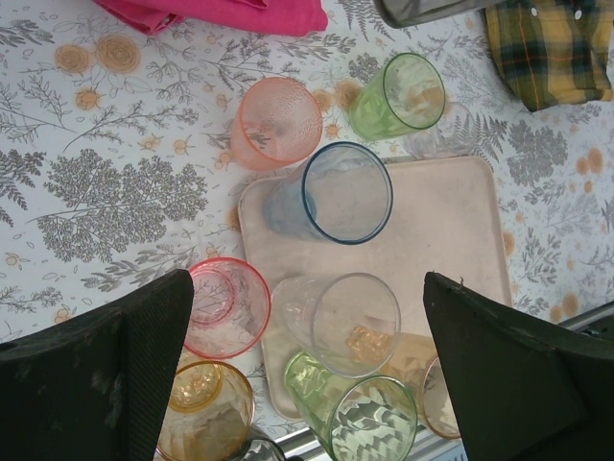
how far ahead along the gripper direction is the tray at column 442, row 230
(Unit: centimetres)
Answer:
25.4 centimetres
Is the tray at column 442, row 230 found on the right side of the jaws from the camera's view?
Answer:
yep
